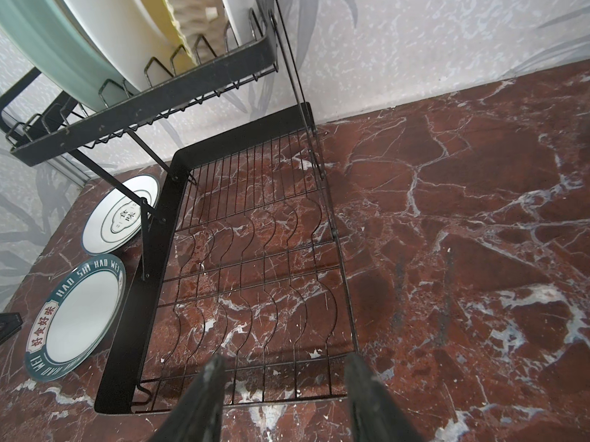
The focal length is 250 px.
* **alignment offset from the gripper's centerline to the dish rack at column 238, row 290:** left: 6.9 centimeters, down: 15.9 centimeters
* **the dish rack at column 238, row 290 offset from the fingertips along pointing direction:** 22.3 centimeters
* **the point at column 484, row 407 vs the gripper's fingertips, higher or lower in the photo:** lower
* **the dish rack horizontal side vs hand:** left
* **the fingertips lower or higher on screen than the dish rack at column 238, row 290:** lower
